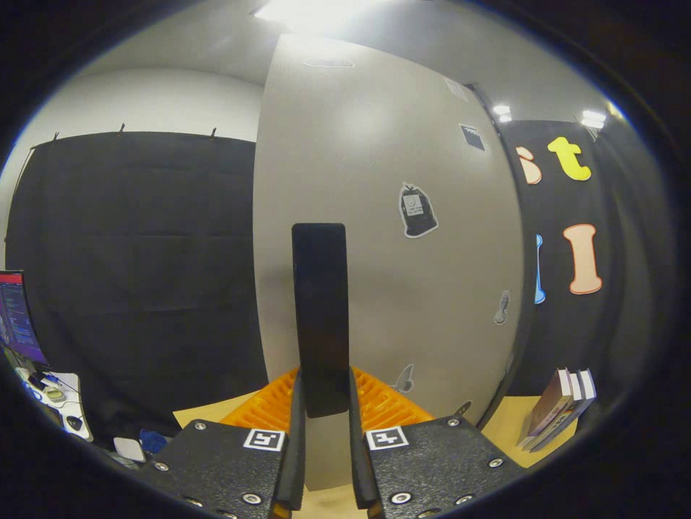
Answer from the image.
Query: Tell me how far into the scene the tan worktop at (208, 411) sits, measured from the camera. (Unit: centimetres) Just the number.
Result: 46.5
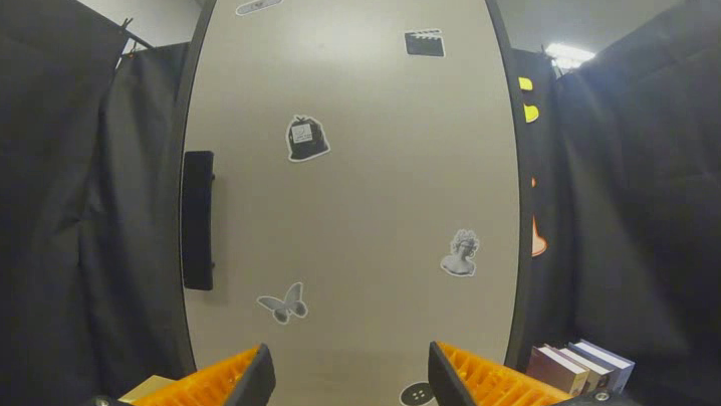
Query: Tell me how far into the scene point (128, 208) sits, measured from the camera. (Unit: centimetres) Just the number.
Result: 85.9
